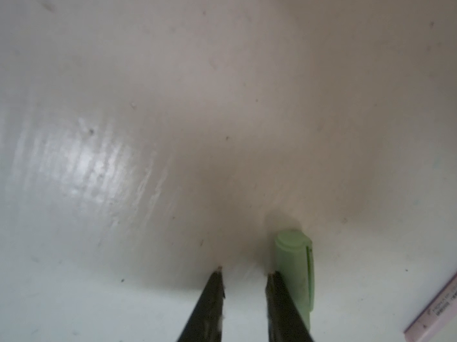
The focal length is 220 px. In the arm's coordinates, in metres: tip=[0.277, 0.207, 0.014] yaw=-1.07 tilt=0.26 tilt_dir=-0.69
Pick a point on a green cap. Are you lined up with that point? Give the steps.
Green cap: pixel (294, 246)
Going straight down, the gripper lands at: (240, 274)
Offset right in the picture ≈ 0.021 m
Offset up in the picture ≈ 0.018 m
Picture right, in the arm's axes = (cos(yaw), sin(yaw)) = (cos(-1.07), sin(-1.07)) = (0.480, -0.877)
Picture up, in the arm's axes = (-sin(yaw), cos(yaw)) = (0.877, 0.480)
Move = offset right · picture right + offset up · picture up = 0.021 · (0.480, -0.877) + 0.018 · (0.877, 0.480) = (0.026, -0.010) m
Target = tip + move = (0.277, 0.207) + (0.026, -0.010) = (0.303, 0.197) m
Length of the move = √(0.026² + (-0.010)²) = 0.028 m
Lined up (within 0.02 m)? 0.028 ≥ 0.02, so no
